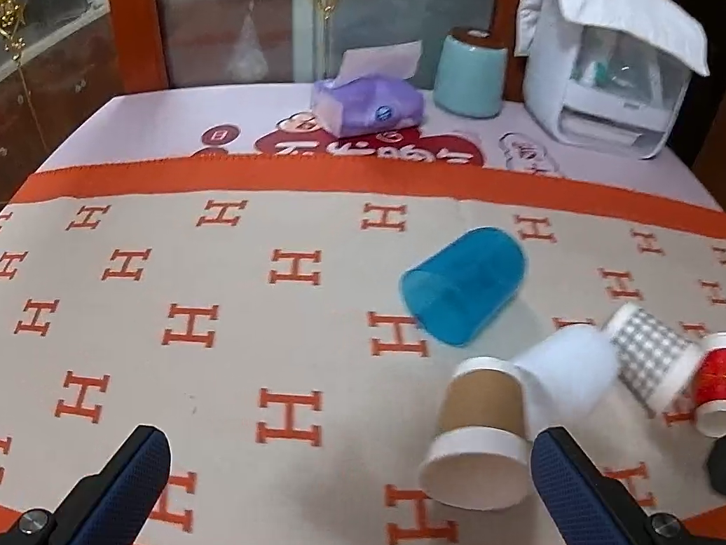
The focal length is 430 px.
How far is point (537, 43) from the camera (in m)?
0.558
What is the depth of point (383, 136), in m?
0.562
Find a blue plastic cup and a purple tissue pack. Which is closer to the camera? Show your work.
Blue plastic cup: at (454, 293), depth ≈ 31.1 cm
Purple tissue pack: at (376, 103), depth ≈ 53.6 cm
Comparison: 31.1 < 53.6
Answer: blue plastic cup
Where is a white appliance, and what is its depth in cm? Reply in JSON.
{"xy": [614, 52], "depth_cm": 47.8}
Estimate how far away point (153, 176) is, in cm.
48.8
